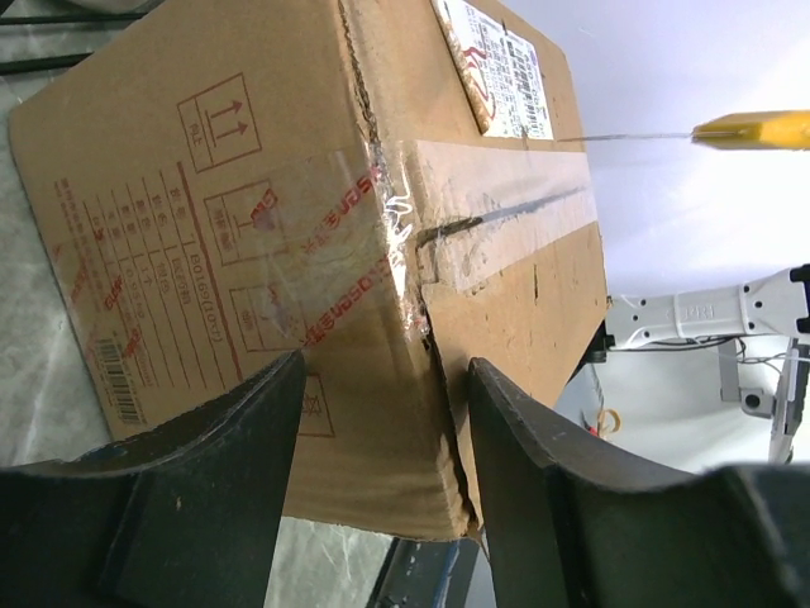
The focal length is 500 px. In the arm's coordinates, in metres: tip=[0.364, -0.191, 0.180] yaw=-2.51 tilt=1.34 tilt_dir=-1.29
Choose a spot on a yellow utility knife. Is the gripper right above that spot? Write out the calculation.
Yellow utility knife: at (786, 133)
Where the gripper would land: (383, 366)
Gap right in the picture ≈ -0.002 m
Gap up in the picture ≈ 0.040 m
Picture right, in the arm's axes = (cos(yaw), sin(yaw)) = (cos(-2.51), sin(-2.51)) = (-0.807, -0.590)
Picture up, in the arm's axes = (-sin(yaw), cos(yaw)) = (0.590, -0.807)
Move = gap right * picture right + gap up * picture up = -0.002 * (-0.807, -0.590) + 0.040 * (0.590, -0.807) = (0.025, -0.031) m
Target = tip + move = (0.364, -0.191) + (0.025, -0.031) = (0.389, -0.222) m
Distance to move = sqrt(0.025^2 + (-0.031)^2) = 0.040 m
Lined up (within 0.02 m)? 0.040 >= 0.02, so no
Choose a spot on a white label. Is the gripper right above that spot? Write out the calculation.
White label: at (496, 62)
Where the gripper would land: (383, 366)
Gap right in the picture ≈ 0.047 m
Gap up in the picture ≈ 0.135 m
Picture right, in the arm's axes = (cos(yaw), sin(yaw)) = (cos(-2.51), sin(-2.51)) = (-0.807, -0.590)
Picture up, in the arm's axes = (-sin(yaw), cos(yaw)) = (0.590, -0.807)
Move = gap right * picture right + gap up * picture up = 0.047 * (-0.807, -0.590) + 0.135 * (0.590, -0.807) = (0.042, -0.137) m
Target = tip + move = (0.364, -0.191) + (0.042, -0.137) = (0.406, -0.328) m
Distance to move = sqrt(0.042^2 + (-0.137)^2) = 0.143 m
Lined up (within 0.02 m)? 0.143 >= 0.02, so no
